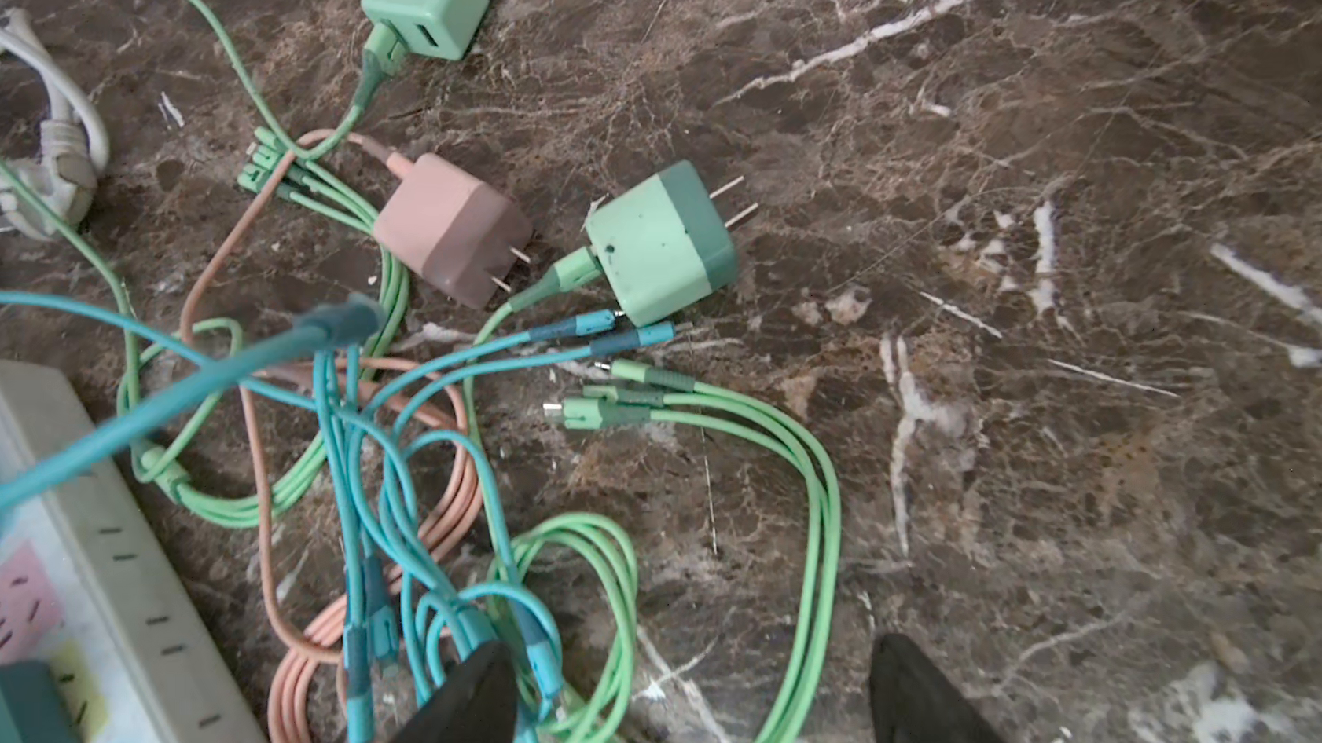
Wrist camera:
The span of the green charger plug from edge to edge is 0.044 m.
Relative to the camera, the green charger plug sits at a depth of 0.183 m.
